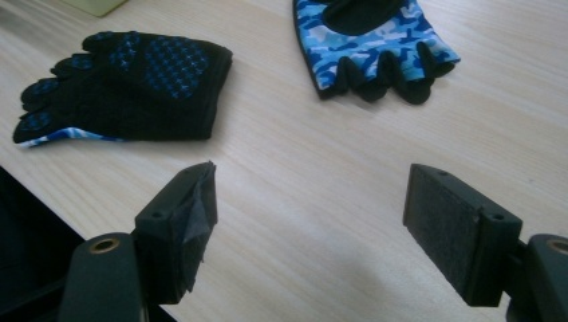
**Question:** Give me the depth of the spot at pixel column 446, row 59. (in cm) Return JSON.
**Answer:** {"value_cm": 17.0}

**Question:** Estimate the distance between the camera and the spot at pixel column 328, row 42. (in cm) Return JSON.
**Answer:** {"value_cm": 18.0}

**Question:** please estimate depth for the spot at pixel column 543, row 145
(in cm) Return JSON.
**Answer:** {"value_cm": 15.8}

**Question:** How much distance separates the camera from the spot at pixel column 378, row 61? (in cm) Return JSON.
**Answer:** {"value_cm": 16.5}

**Question:** what depth is the spot at pixel column 43, row 183 at
(in cm) Return JSON.
**Answer:** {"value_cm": 15.4}

**Question:** depth from camera for the spot at pixel column 220, row 234
(in cm) Return JSON.
**Answer:** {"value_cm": 13.8}

**Question:** camera to the spot at pixel column 54, row 208 distance pls
(in cm) Return JSON.
**Answer:** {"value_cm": 14.6}

